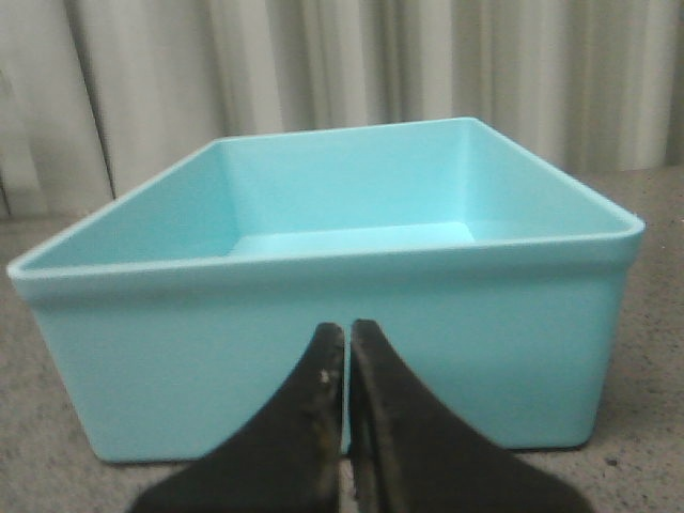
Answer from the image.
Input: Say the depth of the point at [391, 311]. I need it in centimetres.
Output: approx. 20.2 cm
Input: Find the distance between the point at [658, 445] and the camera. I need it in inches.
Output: approx. 9.2 in
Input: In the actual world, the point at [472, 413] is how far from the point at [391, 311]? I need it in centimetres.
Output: approx. 6.2 cm
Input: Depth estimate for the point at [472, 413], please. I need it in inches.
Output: approx. 8.8 in
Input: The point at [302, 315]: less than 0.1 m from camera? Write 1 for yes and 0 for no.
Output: 0
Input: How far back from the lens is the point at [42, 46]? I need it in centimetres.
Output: approx. 60.7 cm
